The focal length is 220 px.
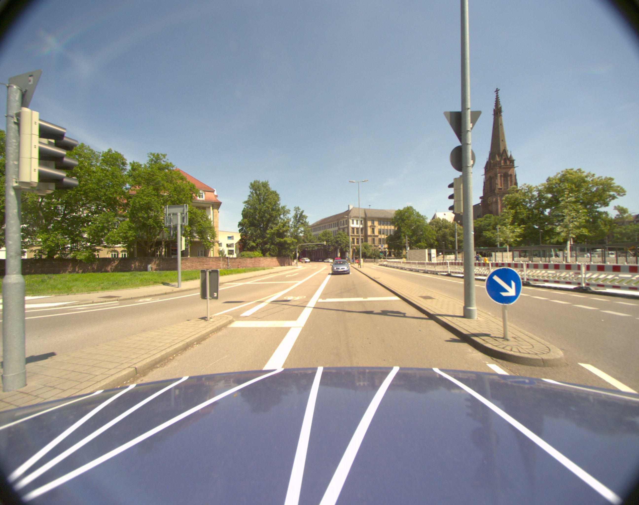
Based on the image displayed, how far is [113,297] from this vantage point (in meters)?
11.0

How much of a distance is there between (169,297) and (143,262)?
3184cm

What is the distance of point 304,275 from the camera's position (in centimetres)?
2353

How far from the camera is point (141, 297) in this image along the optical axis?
1115 centimetres

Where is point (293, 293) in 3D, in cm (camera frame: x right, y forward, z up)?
(-139, 1136, -194)

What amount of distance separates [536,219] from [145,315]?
78592mm

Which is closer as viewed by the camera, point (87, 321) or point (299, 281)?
point (87, 321)

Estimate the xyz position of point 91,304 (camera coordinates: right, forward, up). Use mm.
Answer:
(-9802, 9606, -2110)

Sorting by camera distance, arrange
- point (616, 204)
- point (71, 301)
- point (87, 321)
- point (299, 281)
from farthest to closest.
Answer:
point (616, 204) > point (299, 281) > point (71, 301) > point (87, 321)

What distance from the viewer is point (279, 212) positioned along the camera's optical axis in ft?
187

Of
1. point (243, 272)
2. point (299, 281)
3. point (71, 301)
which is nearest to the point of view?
point (71, 301)

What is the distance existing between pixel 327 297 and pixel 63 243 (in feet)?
132

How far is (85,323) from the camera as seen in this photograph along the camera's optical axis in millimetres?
6620

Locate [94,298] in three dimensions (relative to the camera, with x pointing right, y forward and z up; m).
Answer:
(-10.73, 10.64, -2.09)

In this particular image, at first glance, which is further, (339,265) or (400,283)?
(339,265)

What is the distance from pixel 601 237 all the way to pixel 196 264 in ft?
272

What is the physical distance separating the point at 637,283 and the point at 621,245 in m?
9.20

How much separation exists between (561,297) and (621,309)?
1.74 metres

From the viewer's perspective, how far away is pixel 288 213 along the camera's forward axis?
198 ft

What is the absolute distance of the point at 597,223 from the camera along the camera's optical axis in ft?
152

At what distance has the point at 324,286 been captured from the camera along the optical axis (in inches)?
538

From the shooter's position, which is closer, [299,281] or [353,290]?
[353,290]

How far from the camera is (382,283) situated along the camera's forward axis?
12195 millimetres
